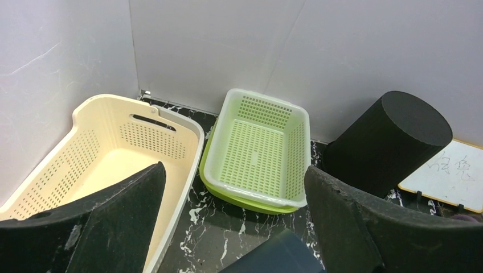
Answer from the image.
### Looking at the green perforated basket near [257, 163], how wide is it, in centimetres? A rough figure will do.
Approximately 27 cm.

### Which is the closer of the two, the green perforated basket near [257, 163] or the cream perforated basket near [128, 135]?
The cream perforated basket.

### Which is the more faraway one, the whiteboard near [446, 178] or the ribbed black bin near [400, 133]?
That's the whiteboard.

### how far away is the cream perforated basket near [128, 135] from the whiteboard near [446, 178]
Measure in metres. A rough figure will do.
Somewhere around 0.98 m.

